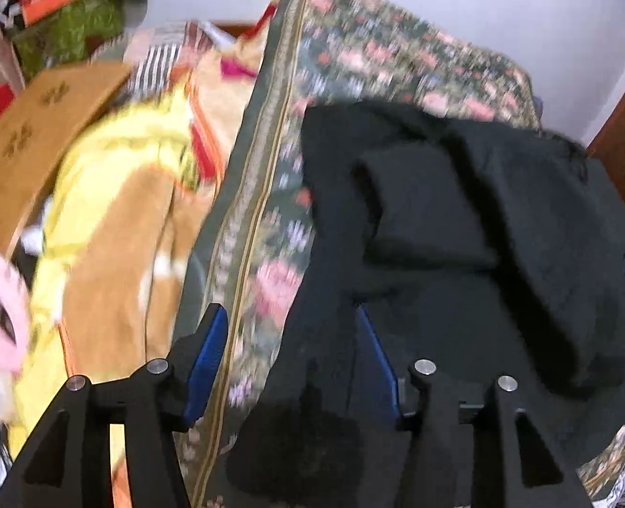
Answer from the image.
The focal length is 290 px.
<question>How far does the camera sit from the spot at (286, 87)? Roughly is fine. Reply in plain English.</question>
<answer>Roughly 39 cm from the viewpoint.</answer>
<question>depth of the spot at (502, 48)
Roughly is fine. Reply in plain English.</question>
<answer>Maybe 100 cm.</answer>
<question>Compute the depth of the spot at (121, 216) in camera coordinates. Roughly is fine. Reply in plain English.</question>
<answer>About 21 cm.</answer>
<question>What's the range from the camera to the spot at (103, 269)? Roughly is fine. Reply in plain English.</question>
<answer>Close to 20 cm.</answer>
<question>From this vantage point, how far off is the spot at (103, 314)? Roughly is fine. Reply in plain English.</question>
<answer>It's about 19 cm away.</answer>
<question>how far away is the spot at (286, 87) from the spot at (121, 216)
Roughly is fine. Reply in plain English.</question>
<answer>roughly 31 cm</answer>
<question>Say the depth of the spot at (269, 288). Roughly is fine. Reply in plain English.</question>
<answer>Depth: 25 cm.</answer>
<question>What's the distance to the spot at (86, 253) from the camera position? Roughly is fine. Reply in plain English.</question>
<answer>Depth: 20 cm.</answer>
